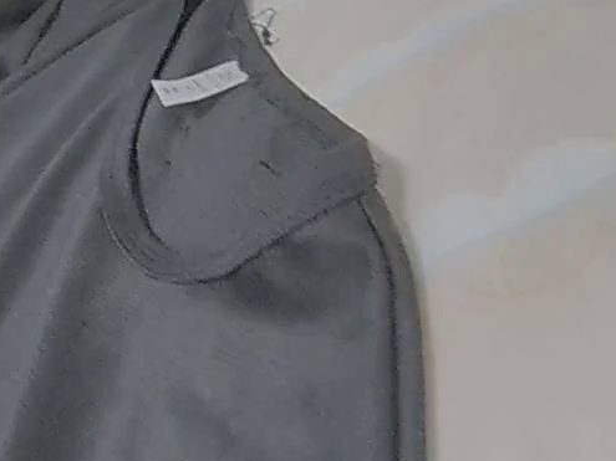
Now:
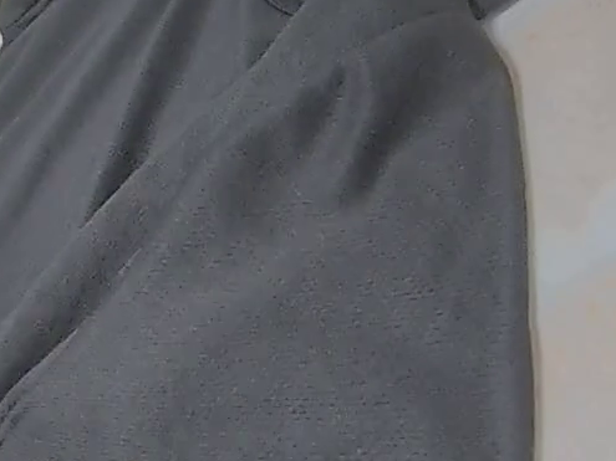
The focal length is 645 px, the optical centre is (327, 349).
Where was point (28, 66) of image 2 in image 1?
out of view
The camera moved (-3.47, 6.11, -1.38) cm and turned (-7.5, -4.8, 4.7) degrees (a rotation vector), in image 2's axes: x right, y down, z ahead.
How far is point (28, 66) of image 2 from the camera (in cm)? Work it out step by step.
Same point in image 1: out of view, so can't triangulate
Depth ~ 32.9 cm
